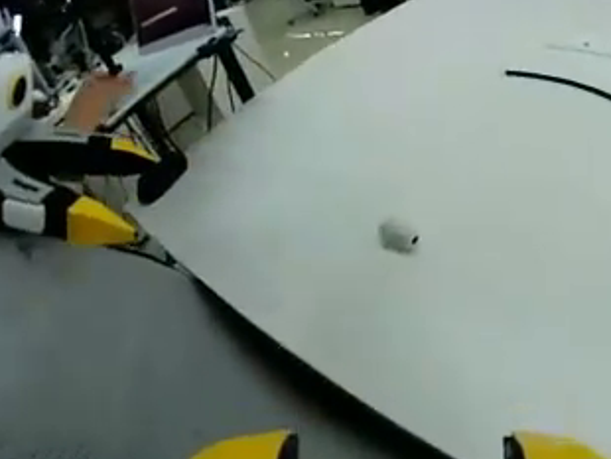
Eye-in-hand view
What's the depth of the surface at <316, 320> in this frame? Maybe 32.4 centimeters.
How much distance separates the camera from the surface at <495, 251>? Maybe 29.7 centimeters.
the surface at <472, 34> further than 29 centimeters from cam
Return a boolean. true
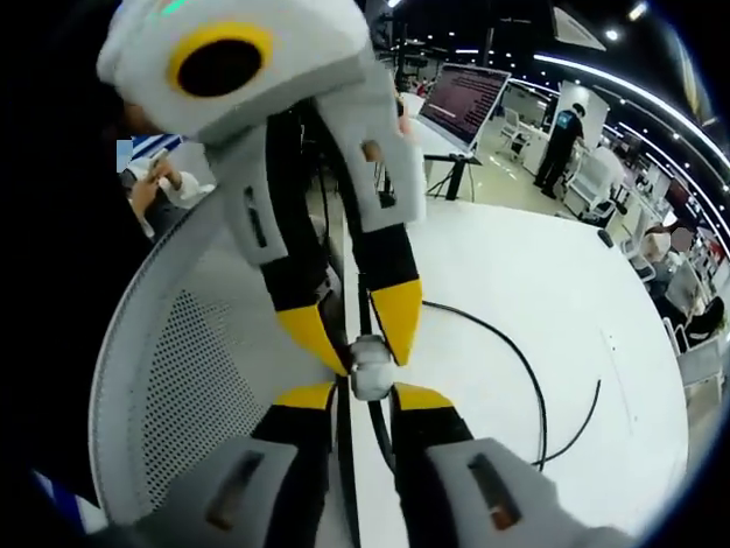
What's the depth of the surface at <366, 140> in this frame? Maybe 8.0 centimeters.
How much distance separates the camera from the surface at <481, 215>? Maybe 59.2 centimeters.
the surface at <315, 106> further than 13 centimeters from cam
Return a boolean. false
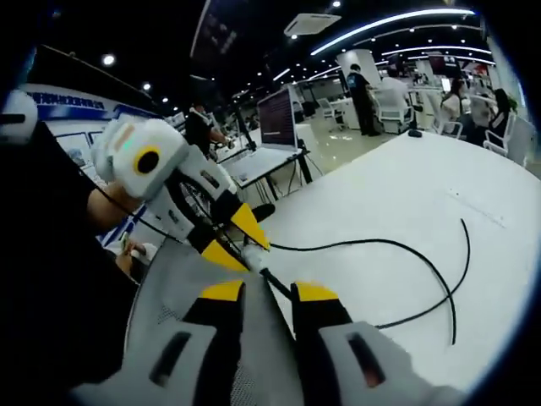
What's the depth of the surface at <168, 167> in this frame? Maybe 15.1 centimeters.
How much distance separates the camera from the surface at <283, 161>? Maybe 61.5 centimeters.
the surface at <360, 178> further than 100 centimeters from cam
Return a boolean. false
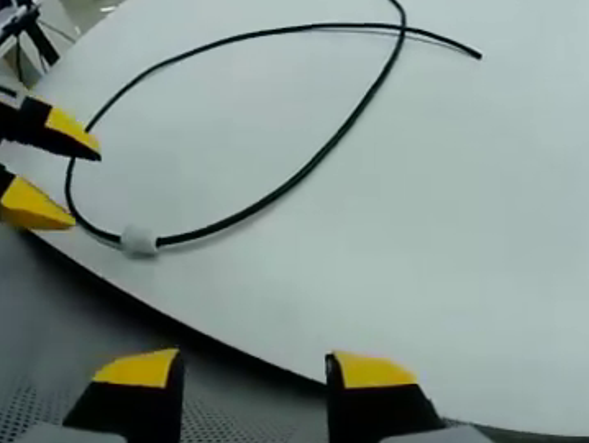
What's the depth of the surface at <301, 176> in this frame? Maybe 26.5 centimeters.
How much distance separates the camera from the surface at <474, 81>? Maybe 29.2 centimeters.
the surface at <230, 283> further than 10 centimeters from cam
Return a boolean. true
